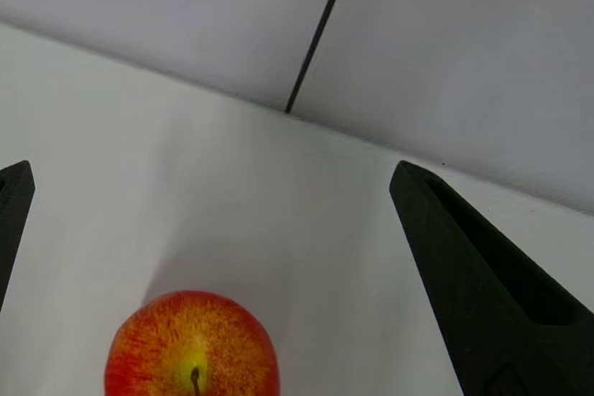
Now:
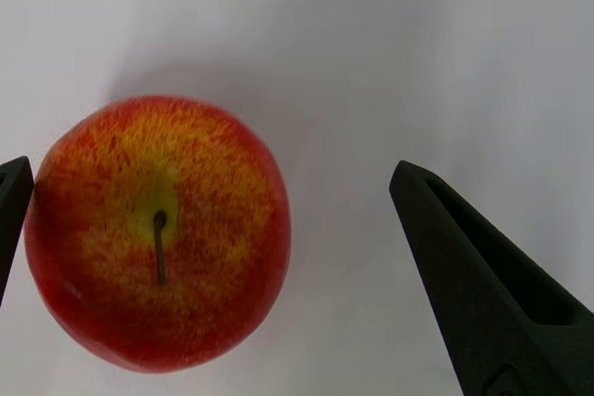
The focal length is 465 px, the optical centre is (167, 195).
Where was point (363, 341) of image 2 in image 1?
out of view
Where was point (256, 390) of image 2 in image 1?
out of view
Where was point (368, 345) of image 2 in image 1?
out of view
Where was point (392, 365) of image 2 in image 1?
out of view
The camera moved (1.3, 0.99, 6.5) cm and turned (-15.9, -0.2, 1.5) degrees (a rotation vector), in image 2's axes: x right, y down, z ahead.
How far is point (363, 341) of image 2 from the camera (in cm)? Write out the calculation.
Same point in image 1: out of view, so can't triangulate
Depth by eye ~ 20.4 cm
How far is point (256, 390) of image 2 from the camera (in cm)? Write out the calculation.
Same point in image 1: out of view, so can't triangulate
Depth by eye ~ 20.1 cm
